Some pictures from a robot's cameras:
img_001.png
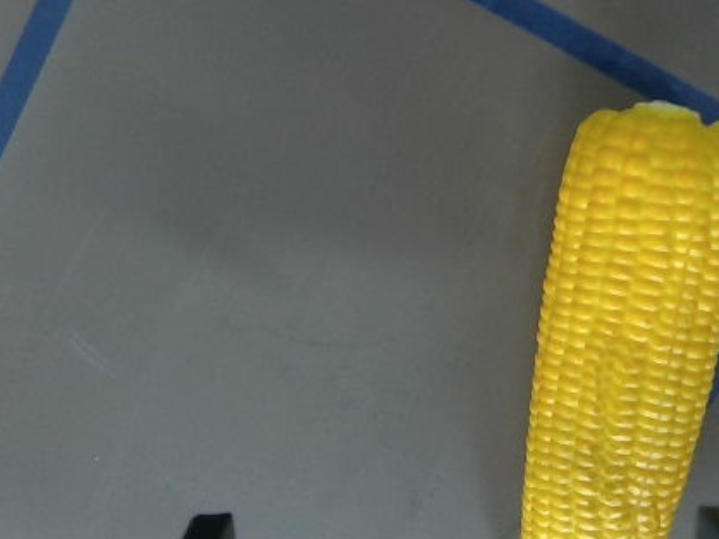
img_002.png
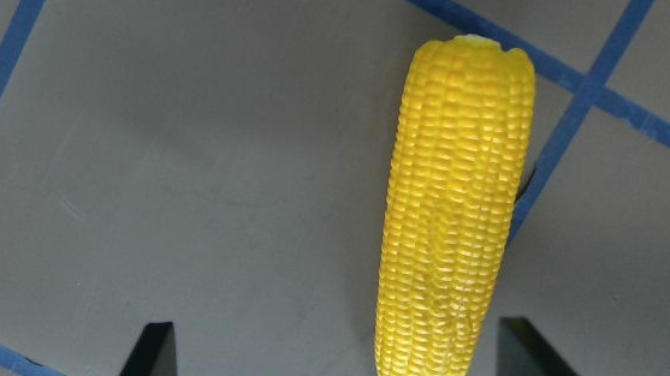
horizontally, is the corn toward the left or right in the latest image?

Right

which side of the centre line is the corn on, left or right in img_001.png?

Right

